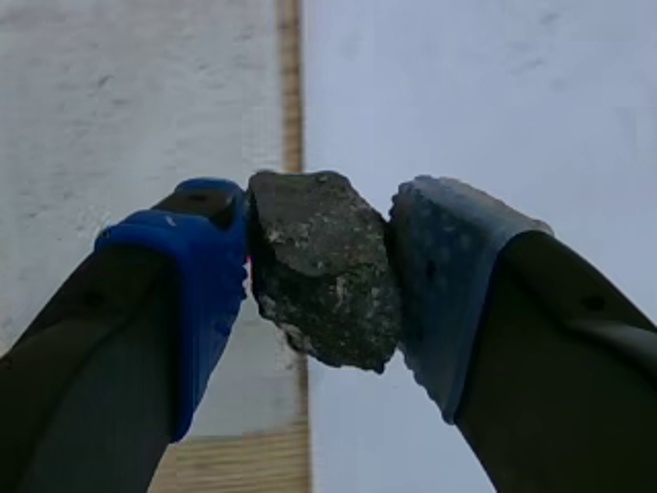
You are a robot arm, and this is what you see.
Operator: In three-dimensional space, how far apart are the plate at column 111, row 93 and the point at column 356, row 97? Measure in cm. Leave out the unit.
Robot: 5.0
Operator: In three-dimensional space, how far apart are the mineral at column 323, row 263 and the paper at column 614, row 85? Measure in cm. Leave out the unit.
Robot: 8.7
Operator: In three-dimensional space, how far apart are the point at column 596, row 11 and the point at column 194, row 38? Measure in cm. Leave out the unit.
Robot: 8.3
